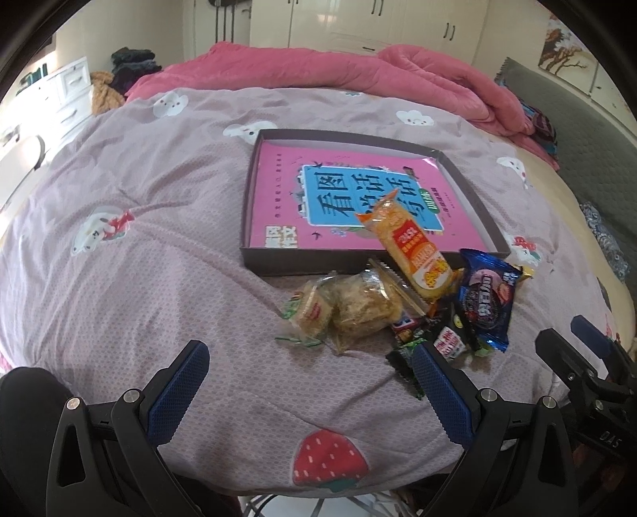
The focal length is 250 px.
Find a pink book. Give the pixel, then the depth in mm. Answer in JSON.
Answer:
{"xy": [279, 179], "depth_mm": 286}

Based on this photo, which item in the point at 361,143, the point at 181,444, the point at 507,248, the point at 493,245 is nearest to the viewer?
the point at 181,444

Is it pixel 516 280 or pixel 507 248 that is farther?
pixel 507 248

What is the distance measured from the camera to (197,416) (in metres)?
0.141

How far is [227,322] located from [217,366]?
36mm

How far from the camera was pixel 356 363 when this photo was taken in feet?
0.575

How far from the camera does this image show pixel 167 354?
0.160 m

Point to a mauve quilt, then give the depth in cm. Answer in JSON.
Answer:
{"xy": [139, 239], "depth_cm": 20.8}

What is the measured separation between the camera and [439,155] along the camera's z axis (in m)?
0.350

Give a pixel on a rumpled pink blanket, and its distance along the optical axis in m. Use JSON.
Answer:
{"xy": [339, 68], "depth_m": 0.558}

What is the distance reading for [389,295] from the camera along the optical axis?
0.174 meters

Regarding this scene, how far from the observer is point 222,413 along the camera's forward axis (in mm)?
146

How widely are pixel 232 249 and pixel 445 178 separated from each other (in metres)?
0.340

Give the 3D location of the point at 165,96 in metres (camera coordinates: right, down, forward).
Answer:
(-0.337, -0.400, 0.374)

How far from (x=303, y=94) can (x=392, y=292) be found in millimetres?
497

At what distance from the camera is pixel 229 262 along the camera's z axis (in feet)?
0.641

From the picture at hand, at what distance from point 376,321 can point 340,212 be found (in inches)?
5.46

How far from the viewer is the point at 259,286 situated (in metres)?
0.194

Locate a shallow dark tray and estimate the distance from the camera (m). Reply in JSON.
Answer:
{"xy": [255, 261], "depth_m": 0.195}

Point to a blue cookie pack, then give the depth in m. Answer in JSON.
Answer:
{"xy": [488, 298], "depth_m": 0.166}

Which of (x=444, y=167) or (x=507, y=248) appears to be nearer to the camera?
(x=507, y=248)

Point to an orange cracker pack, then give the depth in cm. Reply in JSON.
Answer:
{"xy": [410, 247], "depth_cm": 17.7}

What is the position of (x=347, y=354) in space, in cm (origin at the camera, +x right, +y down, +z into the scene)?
(2.6, 6.3, 17.9)
